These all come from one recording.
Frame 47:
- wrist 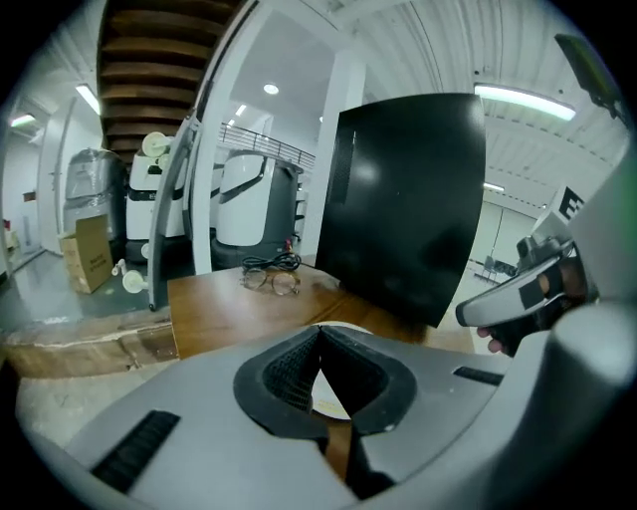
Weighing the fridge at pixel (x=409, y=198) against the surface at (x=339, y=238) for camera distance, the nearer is the fridge at pixel (x=409, y=198).
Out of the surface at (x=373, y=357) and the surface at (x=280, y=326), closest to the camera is the surface at (x=373, y=357).
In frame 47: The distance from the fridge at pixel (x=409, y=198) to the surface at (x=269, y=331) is 14 in.
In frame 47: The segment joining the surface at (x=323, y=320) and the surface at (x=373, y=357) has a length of 9 in.
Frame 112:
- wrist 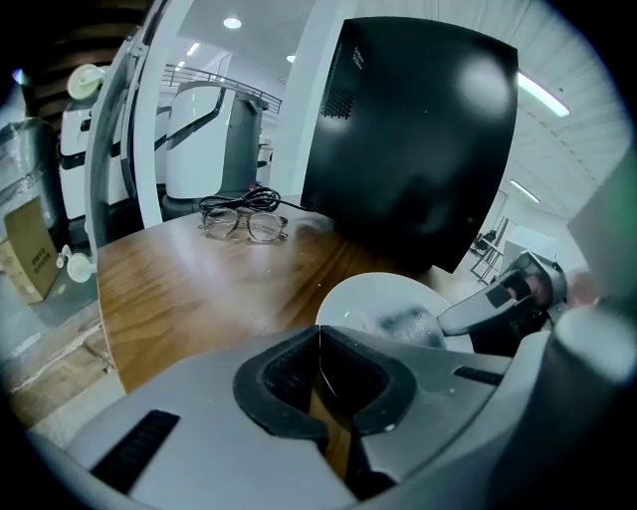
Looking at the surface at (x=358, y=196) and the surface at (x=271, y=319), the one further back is the surface at (x=358, y=196).
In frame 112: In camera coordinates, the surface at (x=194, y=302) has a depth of 5 in.
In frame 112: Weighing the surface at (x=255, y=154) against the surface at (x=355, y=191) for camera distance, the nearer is the surface at (x=355, y=191).
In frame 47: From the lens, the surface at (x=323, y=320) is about 11 in away.
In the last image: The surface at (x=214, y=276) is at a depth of 6 in.
